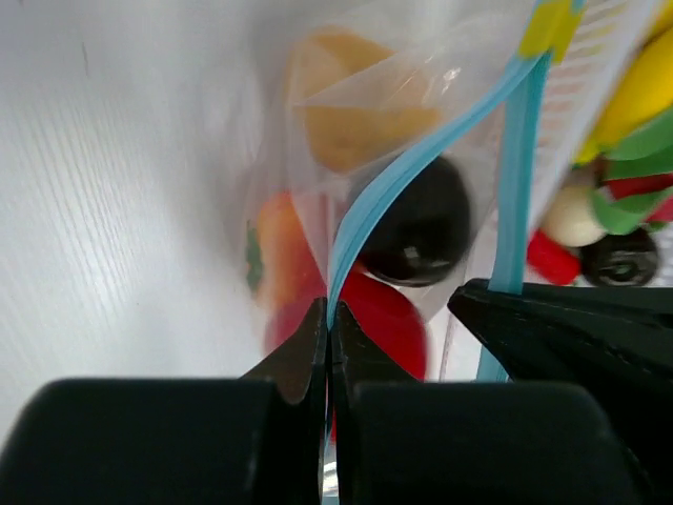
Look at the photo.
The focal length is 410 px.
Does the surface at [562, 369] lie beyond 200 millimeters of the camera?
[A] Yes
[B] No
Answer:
[B]
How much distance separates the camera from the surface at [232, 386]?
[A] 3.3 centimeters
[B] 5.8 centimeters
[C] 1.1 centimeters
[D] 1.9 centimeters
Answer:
[A]
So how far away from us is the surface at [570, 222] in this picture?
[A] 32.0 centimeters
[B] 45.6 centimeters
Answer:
[A]
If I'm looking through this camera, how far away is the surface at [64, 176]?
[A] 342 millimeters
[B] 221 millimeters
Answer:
[B]
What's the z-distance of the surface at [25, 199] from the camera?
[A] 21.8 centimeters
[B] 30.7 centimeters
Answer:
[A]
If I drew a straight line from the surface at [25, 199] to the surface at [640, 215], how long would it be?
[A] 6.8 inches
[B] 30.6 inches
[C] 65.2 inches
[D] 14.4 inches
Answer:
[D]
